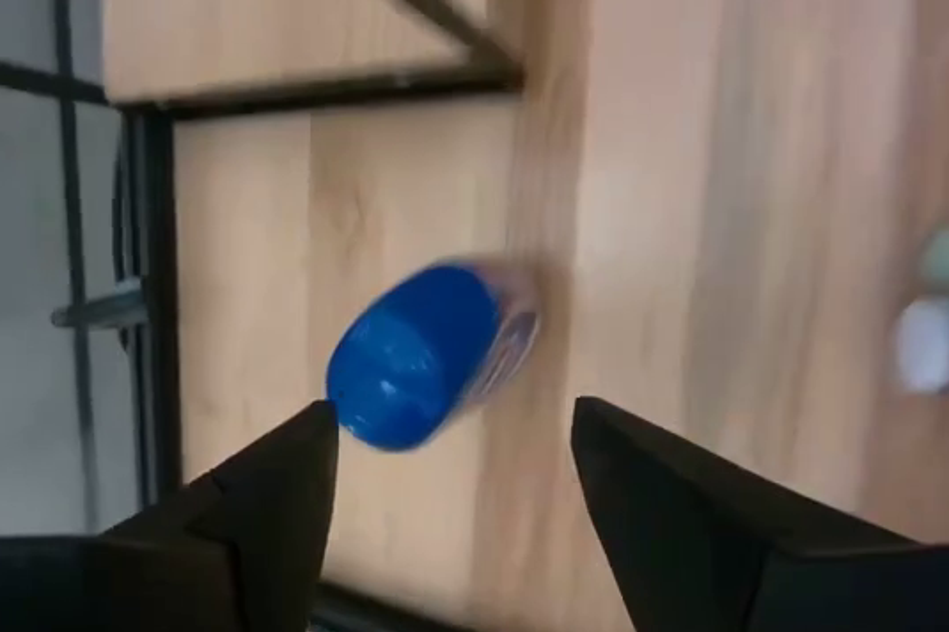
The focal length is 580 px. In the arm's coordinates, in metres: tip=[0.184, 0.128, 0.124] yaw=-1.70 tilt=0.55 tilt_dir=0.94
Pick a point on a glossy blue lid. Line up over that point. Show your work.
Glossy blue lid: pixel (414, 355)
Going straight down, the gripper lands at: (591, 344)
Offset right in the picture ≈ -0.032 m
Offset up in the picture ≈ 0.005 m
Picture right, in the arm's axes = (cos(yaw), sin(yaw)) = (cos(-1.70), sin(-1.70)) = (-0.129, -0.992)
Picture up, in the arm's axes = (-sin(yaw), cos(yaw)) = (0.992, -0.129)
Move = offset right · picture right + offset up · picture up = -0.032 · (-0.129, -0.992) + 0.005 · (0.992, -0.129) = (0.009, 0.031) m
Goal = tip + move = (0.184, 0.128) + (0.009, 0.031) = (0.193, 0.159) m
Length of the move = √(0.009² + 0.031²) = 0.032 m
Lined up to begin with (within 0.02 m)? 0.032 ≥ 0.02, so no
